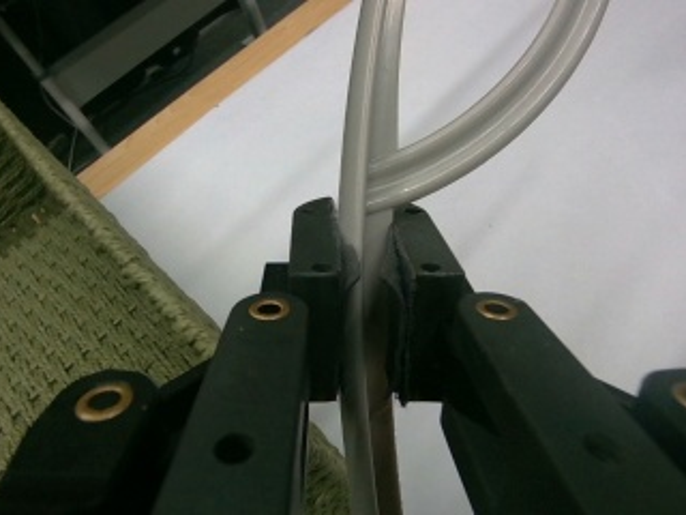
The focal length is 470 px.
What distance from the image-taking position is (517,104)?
9.6 centimetres

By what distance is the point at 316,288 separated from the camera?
3.23 inches

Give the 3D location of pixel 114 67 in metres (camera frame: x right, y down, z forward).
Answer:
(-0.766, -0.637, 1.515)

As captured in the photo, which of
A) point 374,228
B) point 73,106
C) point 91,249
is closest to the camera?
point 374,228

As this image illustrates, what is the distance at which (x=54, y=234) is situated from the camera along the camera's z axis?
0.359m

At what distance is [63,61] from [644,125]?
1.603 meters

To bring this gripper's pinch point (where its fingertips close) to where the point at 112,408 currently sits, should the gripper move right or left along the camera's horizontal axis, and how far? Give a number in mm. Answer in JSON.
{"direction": "left", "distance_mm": 37}

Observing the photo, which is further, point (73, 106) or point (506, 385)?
point (73, 106)

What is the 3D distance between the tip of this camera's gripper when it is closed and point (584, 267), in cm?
16.4

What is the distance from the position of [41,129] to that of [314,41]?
128.4 cm

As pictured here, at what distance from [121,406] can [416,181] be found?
68 mm

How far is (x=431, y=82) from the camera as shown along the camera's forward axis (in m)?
0.356

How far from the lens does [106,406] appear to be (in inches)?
2.43

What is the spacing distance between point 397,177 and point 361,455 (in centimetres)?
5.8

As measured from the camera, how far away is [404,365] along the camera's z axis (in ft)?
0.293

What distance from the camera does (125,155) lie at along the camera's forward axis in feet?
1.437

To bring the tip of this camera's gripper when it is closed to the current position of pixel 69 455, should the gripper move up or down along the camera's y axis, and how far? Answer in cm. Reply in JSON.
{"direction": "down", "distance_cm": 1.7}

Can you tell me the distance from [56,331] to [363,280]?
0.277 m

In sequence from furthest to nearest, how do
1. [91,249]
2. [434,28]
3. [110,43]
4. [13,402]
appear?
[110,43], [434,28], [91,249], [13,402]

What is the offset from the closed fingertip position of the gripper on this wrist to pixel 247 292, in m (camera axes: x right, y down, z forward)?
(-0.063, 0.015, 0.164)

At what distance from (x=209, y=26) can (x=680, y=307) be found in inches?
85.83

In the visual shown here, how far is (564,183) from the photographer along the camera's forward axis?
26.6cm

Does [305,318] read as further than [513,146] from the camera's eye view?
No

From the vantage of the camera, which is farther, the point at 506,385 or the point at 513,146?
the point at 513,146

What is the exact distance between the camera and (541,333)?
7.2cm

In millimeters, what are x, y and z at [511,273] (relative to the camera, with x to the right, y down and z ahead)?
(86, 8, 241)

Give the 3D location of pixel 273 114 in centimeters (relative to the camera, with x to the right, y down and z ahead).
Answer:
(-5.9, -12.0, 38.6)
